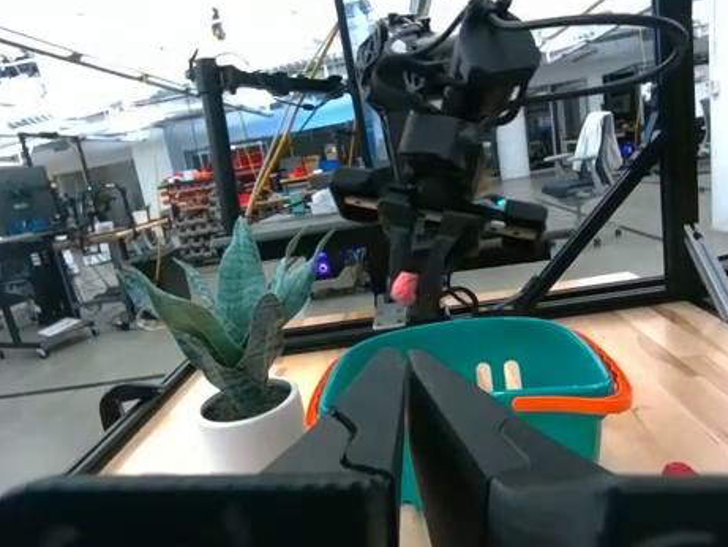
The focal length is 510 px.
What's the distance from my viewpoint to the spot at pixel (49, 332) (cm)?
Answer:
377.2
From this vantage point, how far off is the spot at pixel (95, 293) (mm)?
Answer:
4284
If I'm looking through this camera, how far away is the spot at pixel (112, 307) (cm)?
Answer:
424.0
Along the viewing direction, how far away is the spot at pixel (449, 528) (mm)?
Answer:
73
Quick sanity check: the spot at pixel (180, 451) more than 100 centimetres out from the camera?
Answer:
Nope.
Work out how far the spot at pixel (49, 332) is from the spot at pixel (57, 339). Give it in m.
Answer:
0.109
